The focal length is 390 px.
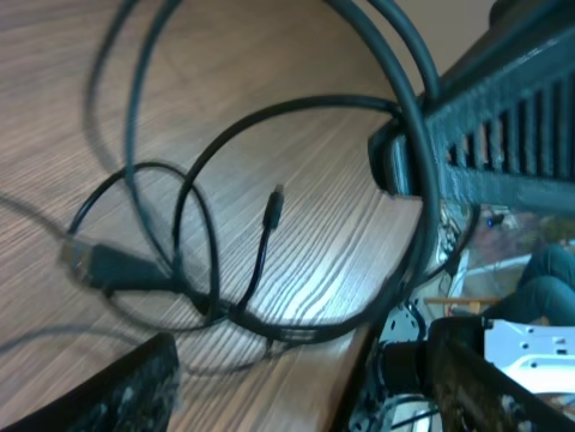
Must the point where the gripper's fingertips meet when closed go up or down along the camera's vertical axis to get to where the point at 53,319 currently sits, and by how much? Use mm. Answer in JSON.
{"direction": "down", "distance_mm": 44}

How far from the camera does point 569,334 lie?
0.34 m

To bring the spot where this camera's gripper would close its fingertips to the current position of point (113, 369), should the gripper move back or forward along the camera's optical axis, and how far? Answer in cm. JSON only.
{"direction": "back", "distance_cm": 2.1}

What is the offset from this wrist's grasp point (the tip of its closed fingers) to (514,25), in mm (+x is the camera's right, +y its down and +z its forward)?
(57, -86, 6)

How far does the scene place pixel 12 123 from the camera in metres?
0.32

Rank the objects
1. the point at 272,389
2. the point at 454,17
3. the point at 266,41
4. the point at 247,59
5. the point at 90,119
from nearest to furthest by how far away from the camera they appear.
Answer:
the point at 90,119
the point at 272,389
the point at 247,59
the point at 266,41
the point at 454,17

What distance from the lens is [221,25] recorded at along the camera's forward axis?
0.51 meters

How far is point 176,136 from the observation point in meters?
0.42

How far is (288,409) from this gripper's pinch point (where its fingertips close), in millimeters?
356

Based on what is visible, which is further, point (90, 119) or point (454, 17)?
point (454, 17)

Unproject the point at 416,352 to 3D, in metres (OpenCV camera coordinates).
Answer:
(0.152, 0.160, 0.446)

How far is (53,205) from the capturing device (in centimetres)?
32.5

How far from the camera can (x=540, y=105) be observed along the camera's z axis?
90 mm

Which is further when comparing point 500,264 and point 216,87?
point 500,264

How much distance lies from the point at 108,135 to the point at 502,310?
1.55 m

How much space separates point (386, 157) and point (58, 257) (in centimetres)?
30.5

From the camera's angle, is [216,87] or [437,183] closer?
[437,183]

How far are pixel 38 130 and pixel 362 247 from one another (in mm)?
412

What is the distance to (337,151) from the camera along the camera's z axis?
598 millimetres

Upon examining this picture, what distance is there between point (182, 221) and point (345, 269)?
0.784ft

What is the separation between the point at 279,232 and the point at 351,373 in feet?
0.65

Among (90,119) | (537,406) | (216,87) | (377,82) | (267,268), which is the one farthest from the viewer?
(377,82)

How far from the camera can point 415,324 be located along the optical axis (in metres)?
0.55

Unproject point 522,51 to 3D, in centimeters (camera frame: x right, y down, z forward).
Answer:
(5.6, -3.9, 8.8)

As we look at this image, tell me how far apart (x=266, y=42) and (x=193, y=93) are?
0.577 ft

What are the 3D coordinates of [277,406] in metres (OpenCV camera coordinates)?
(-0.010, 0.196, 0.401)

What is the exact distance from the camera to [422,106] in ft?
0.32
